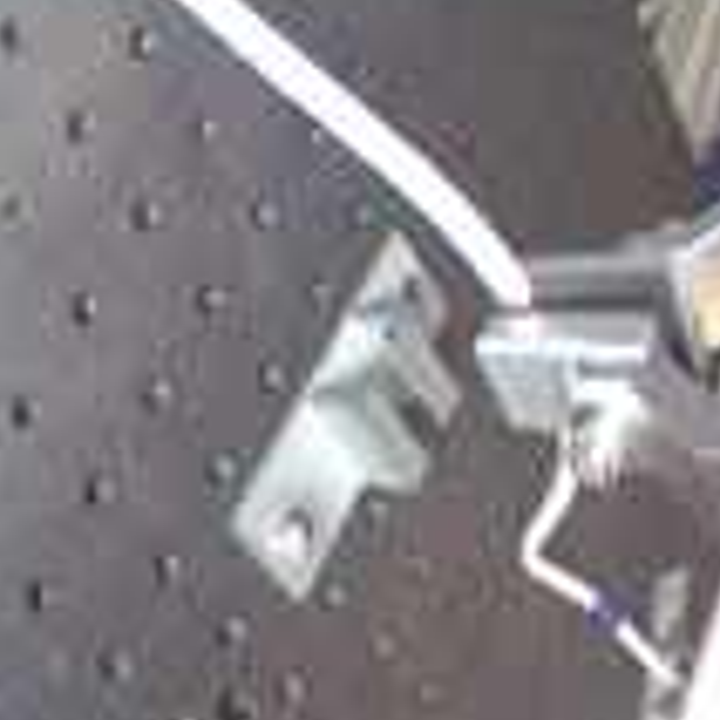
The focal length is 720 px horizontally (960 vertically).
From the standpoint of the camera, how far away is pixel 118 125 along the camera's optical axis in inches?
6.93

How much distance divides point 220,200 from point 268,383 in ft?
0.134

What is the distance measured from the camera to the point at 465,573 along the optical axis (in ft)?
0.822

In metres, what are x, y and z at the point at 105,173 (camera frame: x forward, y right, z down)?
(0.174, -0.065, -0.036)

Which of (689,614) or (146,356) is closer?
(146,356)

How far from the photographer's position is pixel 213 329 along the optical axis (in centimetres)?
19.3

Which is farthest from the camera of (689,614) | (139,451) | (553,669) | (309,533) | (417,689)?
(689,614)

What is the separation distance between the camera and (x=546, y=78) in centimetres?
27.6

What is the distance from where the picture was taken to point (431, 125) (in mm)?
239

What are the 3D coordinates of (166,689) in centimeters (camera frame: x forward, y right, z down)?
(18.4, -5.2, 6.7)

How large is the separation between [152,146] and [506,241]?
0.135m

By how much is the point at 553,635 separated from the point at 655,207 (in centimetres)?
16.0

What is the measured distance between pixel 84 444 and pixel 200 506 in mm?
35

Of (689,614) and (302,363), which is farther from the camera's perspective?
(689,614)

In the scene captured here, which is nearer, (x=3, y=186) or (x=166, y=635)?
(x=3, y=186)

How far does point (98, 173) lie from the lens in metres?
0.173

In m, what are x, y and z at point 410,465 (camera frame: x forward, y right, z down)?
(0.199, 0.014, 0.022)

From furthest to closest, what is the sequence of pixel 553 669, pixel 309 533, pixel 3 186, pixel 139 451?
1. pixel 553 669
2. pixel 309 533
3. pixel 139 451
4. pixel 3 186

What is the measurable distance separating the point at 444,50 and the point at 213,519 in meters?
0.142

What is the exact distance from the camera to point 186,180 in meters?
0.188

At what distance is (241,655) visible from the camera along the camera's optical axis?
0.198 metres

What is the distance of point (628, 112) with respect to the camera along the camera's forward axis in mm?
313

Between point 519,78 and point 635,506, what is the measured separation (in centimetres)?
15.6
